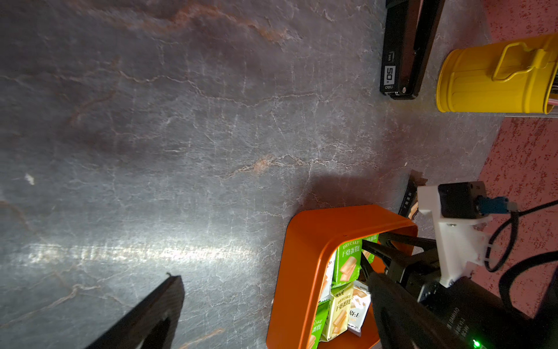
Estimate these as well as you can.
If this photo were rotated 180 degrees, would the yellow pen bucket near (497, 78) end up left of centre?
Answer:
yes
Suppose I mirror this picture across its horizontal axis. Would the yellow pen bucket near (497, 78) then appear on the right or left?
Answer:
right
